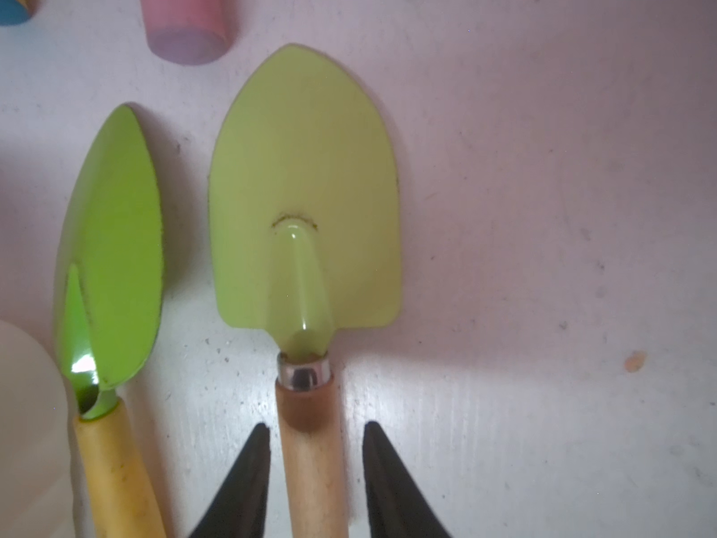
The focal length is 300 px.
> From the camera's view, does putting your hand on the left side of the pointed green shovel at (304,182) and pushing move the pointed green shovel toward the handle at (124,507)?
no
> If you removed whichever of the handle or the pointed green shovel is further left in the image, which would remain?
the pointed green shovel
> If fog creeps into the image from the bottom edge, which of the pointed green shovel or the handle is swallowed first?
the handle
